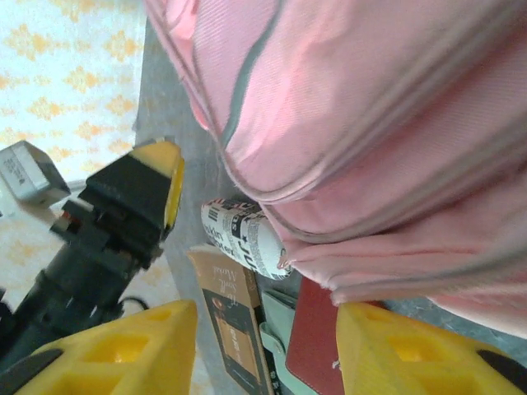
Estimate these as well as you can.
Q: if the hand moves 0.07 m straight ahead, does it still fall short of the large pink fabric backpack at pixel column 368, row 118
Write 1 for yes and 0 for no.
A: 0
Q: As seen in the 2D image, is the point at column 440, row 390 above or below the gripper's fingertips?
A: Below.
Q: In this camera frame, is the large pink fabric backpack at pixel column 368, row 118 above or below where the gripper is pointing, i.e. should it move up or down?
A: Up.
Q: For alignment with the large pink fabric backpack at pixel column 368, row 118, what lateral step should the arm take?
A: Right: 0.033 m.
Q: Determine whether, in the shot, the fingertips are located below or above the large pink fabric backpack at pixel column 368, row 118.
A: Below.
